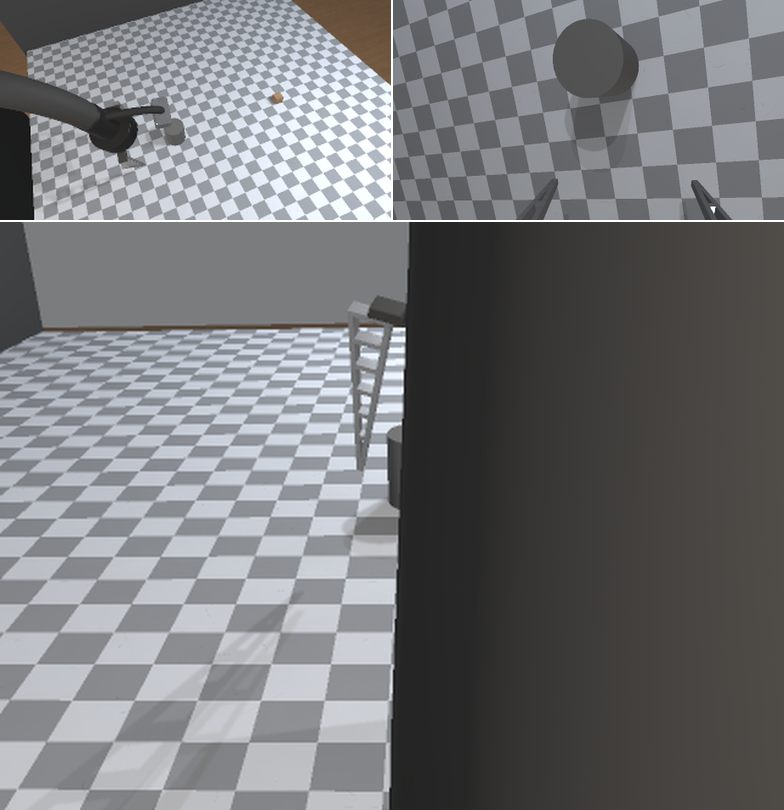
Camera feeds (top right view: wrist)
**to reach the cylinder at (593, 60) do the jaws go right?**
no

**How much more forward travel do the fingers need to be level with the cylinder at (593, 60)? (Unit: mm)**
15 mm

